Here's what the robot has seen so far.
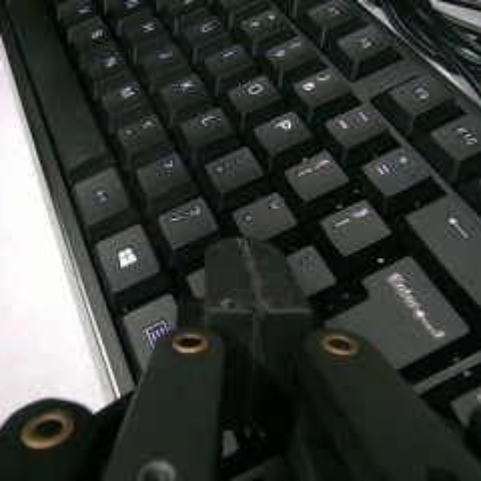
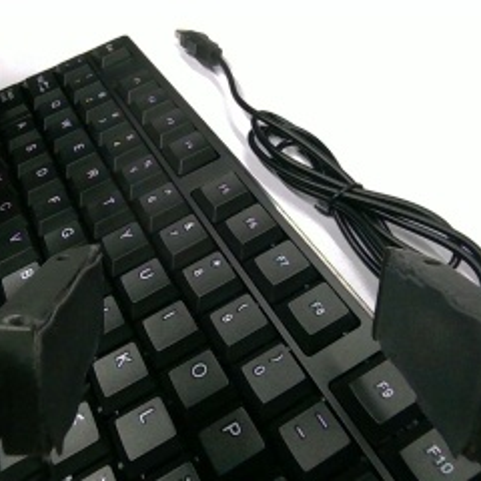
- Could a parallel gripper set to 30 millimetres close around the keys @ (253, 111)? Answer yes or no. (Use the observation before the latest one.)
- yes
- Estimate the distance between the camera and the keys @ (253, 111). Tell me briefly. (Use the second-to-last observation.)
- It's about 138 millimetres away.
